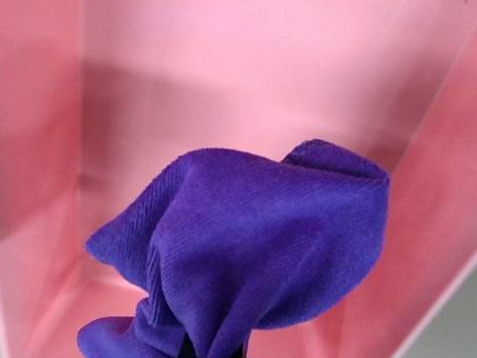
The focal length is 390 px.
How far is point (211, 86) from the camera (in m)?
0.236
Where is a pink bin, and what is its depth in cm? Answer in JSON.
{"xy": [221, 46], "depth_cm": 22.3}
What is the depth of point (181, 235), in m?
0.134
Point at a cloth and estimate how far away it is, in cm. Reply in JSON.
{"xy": [250, 244], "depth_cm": 13.7}
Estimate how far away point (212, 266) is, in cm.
13.7
